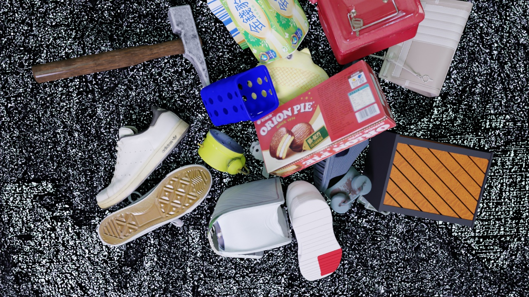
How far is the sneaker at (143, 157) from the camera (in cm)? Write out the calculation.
Edge pixels: (177, 115), (96, 202)
Real size across the view: about 23.4 cm
Apparent size = sqrt((177 - 96)^2 + (202 - 115)^2) = 119 px
Focal length: about 380 px
Depth = focal length * real size / apparent size = 380 * 23.4 / 119 = 74.7 cm
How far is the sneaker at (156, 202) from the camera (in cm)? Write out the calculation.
Edge pixels: (103, 243), (209, 171)
Real size across the view: about 26.0 cm
Apparent size = sqrt((209 - 103)^2 + (243 - 171)^2) = 128 px
Depth = focal length * real size / apparent size = 380 * 26.0 / 128 = 77.2 cm
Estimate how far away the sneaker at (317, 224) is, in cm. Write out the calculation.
Edge pixels: (303, 180), (323, 277)
Real size across the view: about 20.3 cm
Apparent size = sqrt((323 - 303)^2 + (277 - 180)^2) = 99 px
Depth = focal length * real size / apparent size = 380 * 20.3 / 99 = 77.9 cm
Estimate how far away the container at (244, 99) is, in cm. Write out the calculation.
Edge pixels: (207, 111), (274, 86)
Real size across the view: about 13.4 cm
Apparent size = sqrt((274 - 207)^2 + (111 - 86)^2) = 72 px
Depth = focal length * real size / apparent size = 380 * 13.4 / 72 = 70.7 cm
